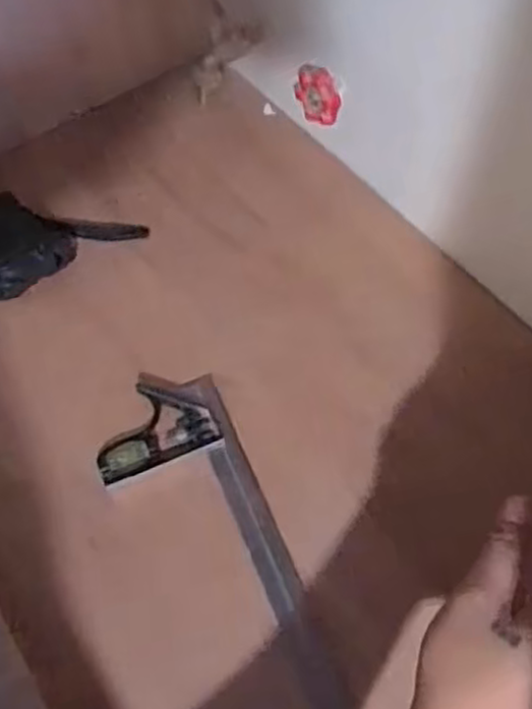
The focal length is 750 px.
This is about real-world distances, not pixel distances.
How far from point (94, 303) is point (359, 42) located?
0.324m

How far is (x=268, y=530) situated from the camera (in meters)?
0.571

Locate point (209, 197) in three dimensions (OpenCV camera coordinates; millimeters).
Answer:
(-54, -151, 724)

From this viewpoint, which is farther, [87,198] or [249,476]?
[87,198]

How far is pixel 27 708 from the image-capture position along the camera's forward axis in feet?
1.662

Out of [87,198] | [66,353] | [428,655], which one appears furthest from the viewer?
[87,198]

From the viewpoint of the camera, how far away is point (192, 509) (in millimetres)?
581

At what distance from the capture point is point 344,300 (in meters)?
0.673

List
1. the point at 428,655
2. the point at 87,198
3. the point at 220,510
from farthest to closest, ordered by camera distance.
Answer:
the point at 87,198 > the point at 220,510 > the point at 428,655

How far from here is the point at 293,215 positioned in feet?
2.358

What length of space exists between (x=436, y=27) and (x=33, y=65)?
389 millimetres

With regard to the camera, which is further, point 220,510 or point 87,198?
point 87,198

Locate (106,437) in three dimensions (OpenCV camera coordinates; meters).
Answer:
(-0.124, 0.065, 0.607)

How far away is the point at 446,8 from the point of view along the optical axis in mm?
570

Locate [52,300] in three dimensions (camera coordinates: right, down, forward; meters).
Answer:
(-0.186, -0.048, 0.673)

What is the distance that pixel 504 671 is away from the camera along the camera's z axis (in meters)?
0.360

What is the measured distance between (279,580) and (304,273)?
27.4cm

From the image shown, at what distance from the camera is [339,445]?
60.6cm

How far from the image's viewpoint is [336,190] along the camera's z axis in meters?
0.726

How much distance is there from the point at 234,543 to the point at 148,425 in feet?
0.380

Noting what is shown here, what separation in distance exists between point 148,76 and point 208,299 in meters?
0.261

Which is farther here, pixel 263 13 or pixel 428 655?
pixel 263 13

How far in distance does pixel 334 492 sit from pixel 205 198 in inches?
12.20
